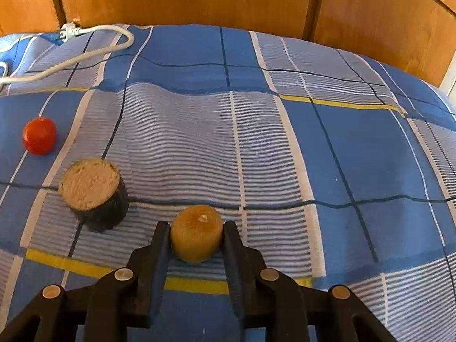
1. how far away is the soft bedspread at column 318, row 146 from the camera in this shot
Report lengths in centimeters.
roughly 16.2 cm
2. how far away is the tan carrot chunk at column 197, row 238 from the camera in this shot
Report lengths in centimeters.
roughly 10.3 cm
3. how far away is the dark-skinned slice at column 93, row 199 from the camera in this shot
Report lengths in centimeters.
roughly 11.0 cm
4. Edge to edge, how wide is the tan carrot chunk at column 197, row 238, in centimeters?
roughly 2.4 cm
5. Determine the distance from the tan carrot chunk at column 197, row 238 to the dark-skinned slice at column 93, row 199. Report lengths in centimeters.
roughly 5.4 cm
